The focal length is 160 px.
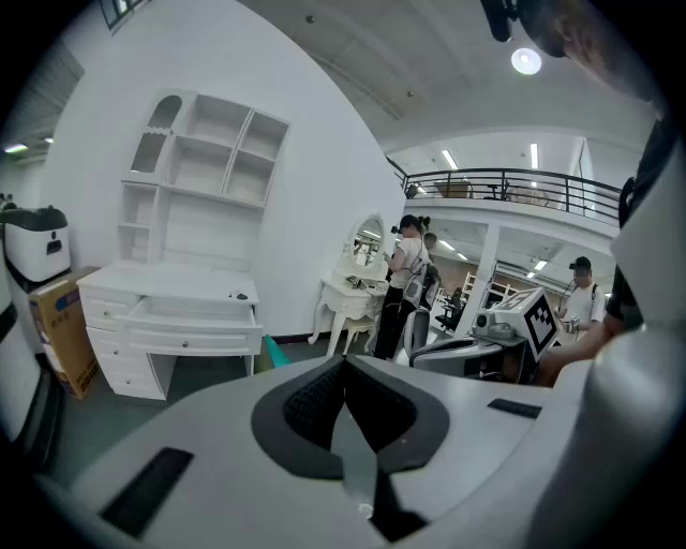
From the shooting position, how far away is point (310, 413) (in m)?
0.062

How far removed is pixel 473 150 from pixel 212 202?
16.350 feet

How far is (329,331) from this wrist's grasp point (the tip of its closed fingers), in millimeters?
1908

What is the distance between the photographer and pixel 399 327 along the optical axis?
139.7 centimetres

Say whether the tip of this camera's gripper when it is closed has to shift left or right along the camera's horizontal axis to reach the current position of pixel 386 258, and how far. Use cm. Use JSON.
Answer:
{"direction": "right", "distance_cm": 38.3}

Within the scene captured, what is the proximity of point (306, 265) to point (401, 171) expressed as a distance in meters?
4.265

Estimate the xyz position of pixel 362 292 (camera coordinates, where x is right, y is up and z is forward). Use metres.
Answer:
(0.201, -0.156, 1.508)

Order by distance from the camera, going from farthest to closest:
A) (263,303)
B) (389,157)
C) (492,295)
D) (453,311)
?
(389,157)
(453,311)
(492,295)
(263,303)

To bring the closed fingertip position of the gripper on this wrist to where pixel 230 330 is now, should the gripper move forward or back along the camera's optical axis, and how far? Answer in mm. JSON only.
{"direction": "forward", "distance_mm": 425}

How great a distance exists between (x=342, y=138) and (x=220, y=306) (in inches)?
69.98

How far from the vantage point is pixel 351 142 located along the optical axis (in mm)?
1410

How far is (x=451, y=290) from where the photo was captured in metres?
4.546

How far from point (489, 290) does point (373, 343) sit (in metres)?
2.757

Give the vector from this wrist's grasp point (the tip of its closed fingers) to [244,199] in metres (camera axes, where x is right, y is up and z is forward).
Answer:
(-0.614, 0.530, 0.767)

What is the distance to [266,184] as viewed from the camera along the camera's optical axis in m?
1.114

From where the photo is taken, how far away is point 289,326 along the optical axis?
1.605 meters

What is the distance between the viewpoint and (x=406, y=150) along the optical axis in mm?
3702

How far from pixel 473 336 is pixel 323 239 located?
1.492m

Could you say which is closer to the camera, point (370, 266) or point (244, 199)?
point (244, 199)

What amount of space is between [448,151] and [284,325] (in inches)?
205.59

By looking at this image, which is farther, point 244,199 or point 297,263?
point 297,263

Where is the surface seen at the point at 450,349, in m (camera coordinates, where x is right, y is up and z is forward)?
(0.134, -0.090, 0.167)

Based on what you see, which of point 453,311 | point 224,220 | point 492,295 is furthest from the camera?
point 453,311

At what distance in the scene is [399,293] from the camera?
1345mm

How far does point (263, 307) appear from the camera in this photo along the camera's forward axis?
4.554 ft

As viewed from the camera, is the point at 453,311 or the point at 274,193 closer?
the point at 274,193

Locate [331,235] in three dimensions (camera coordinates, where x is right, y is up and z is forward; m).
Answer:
(-0.098, 0.408, 1.605)
